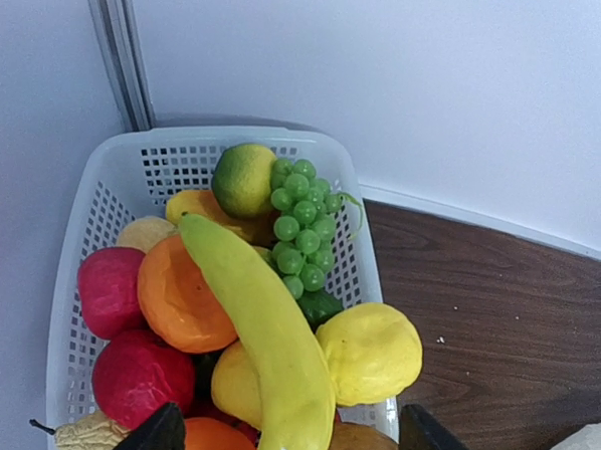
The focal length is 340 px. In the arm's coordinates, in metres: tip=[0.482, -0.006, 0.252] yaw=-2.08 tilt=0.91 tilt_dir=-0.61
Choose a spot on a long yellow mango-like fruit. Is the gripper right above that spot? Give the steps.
Long yellow mango-like fruit: at (280, 344)
Where the gripper would land: (278, 418)
Offset right in the picture ≈ 0.000 m
Offset up in the picture ≈ 0.032 m
Picture right, in the arm's axes = (cos(yaw), sin(yaw)) = (cos(-2.08), sin(-2.08)) = (-0.487, -0.873)
Picture up, in the arm's axes = (-sin(yaw), cos(yaw)) = (0.873, -0.487)
Move = offset right × picture right + offset up × picture up = 0.000 × (-0.487, -0.873) + 0.032 × (0.873, -0.487) = (0.028, -0.016) m
Goal = tip + move = (0.482, -0.006) + (0.028, -0.016) = (0.510, -0.022) m
Distance to move = √(0.028² + (-0.016)²) = 0.032 m
Lined up (within 0.02 m)? 0.032 ≥ 0.02, so no
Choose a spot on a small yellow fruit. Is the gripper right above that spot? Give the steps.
Small yellow fruit: at (233, 388)
Where the gripper would land: (278, 418)
Offset right in the picture ≈ -0.023 m
Offset up in the picture ≈ 0.016 m
Picture right, in the arm's axes = (cos(yaw), sin(yaw)) = (cos(-2.08), sin(-2.08)) = (-0.487, -0.873)
Picture up, in the arm's axes = (-sin(yaw), cos(yaw)) = (0.873, -0.487)
Move = offset right × picture right + offset up × picture up = -0.023 × (-0.487, -0.873) + 0.016 × (0.873, -0.487) = (0.025, 0.012) m
Goal = tip + move = (0.482, -0.006) + (0.025, 0.012) = (0.507, 0.006) m
Distance to move = √(0.025² + 0.012²) = 0.028 m
Lined up (within 0.02 m)? 0.028 ≥ 0.02, so no
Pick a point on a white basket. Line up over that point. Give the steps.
White basket: at (135, 170)
Where the gripper would land: (278, 418)
Offset right in the picture ≈ -0.146 m
Offset up in the picture ≈ 0.227 m
Picture right, in the arm's axes = (cos(yaw), sin(yaw)) = (cos(-2.08), sin(-2.08)) = (-0.487, -0.873)
Picture up, in the arm's axes = (-sin(yaw), cos(yaw)) = (0.873, -0.487)
Move = offset right × picture right + offset up × picture up = -0.146 × (-0.487, -0.873) + 0.227 × (0.873, -0.487) = (0.269, 0.017) m
Goal = tip + move = (0.482, -0.006) + (0.269, 0.017) = (0.751, 0.011) m
Distance to move = √(0.269² + 0.017²) = 0.270 m
Lined up before moving (within 0.02 m)? 0.270 ≥ 0.02, so no
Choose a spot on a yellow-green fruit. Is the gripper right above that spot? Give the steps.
Yellow-green fruit: at (244, 167)
Where the gripper would land: (278, 418)
Offset right in the picture ≈ -0.026 m
Offset up in the picture ≈ 0.197 m
Picture right, in the arm's axes = (cos(yaw), sin(yaw)) = (cos(-2.08), sin(-2.08)) = (-0.487, -0.873)
Picture up, in the arm's axes = (-sin(yaw), cos(yaw)) = (0.873, -0.487)
Move = offset right × picture right + offset up × picture up = -0.026 × (-0.487, -0.873) + 0.197 × (0.873, -0.487) = (0.185, -0.073) m
Goal = tip + move = (0.482, -0.006) + (0.185, -0.073) = (0.667, -0.079) m
Distance to move = √(0.185² + (-0.073)²) = 0.199 m
Lined up (within 0.02 m)? 0.199 ≥ 0.02, so no
